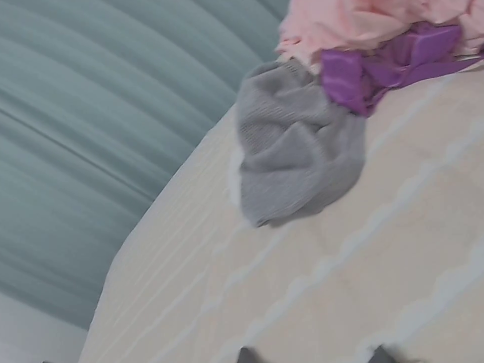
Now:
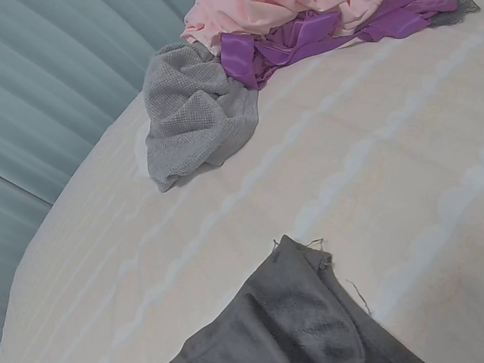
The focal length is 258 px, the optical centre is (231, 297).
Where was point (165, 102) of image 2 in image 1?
[258, 134]
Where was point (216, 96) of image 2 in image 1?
[317, 128]
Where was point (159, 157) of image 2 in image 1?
[251, 193]
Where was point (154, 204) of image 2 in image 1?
[244, 240]
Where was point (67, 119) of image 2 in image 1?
[169, 120]
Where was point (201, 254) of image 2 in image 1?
[285, 324]
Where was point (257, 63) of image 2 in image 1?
[365, 84]
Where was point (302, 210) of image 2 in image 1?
[406, 309]
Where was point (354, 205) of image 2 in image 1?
[471, 323]
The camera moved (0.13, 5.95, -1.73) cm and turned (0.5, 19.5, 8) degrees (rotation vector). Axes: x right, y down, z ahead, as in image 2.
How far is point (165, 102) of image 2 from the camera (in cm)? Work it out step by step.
Match in image 1: (258, 134)
Lens distortion: too large to triangulate
Estimated depth ≈ 24.0 cm
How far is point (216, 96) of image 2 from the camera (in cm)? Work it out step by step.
Match in image 1: (317, 128)
Lens distortion: too large to triangulate
Estimated depth ≈ 25.1 cm
